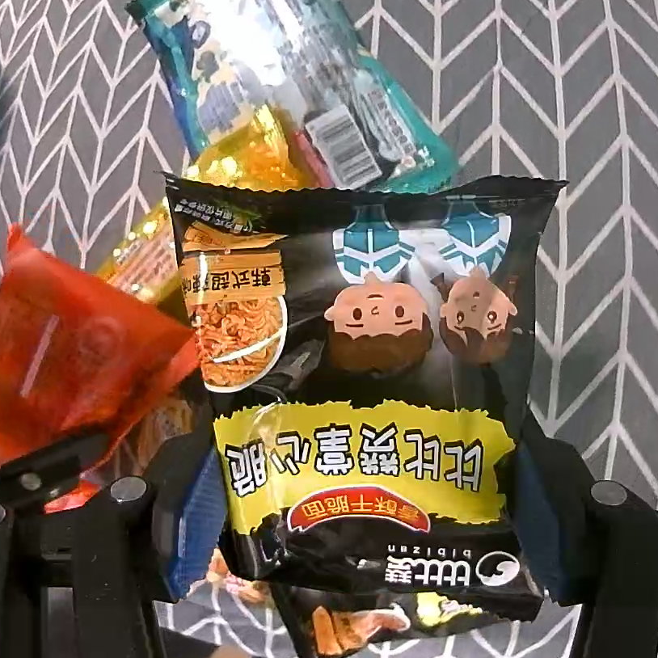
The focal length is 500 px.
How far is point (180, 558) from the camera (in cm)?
6.6
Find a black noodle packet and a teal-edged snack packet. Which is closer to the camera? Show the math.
Black noodle packet: at (364, 328), depth ≈ 9.4 cm
Teal-edged snack packet: at (247, 29), depth ≈ 19.0 cm
Comparison: 9.4 < 19.0
Answer: black noodle packet
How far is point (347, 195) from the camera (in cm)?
10.0
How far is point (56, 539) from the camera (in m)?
0.06
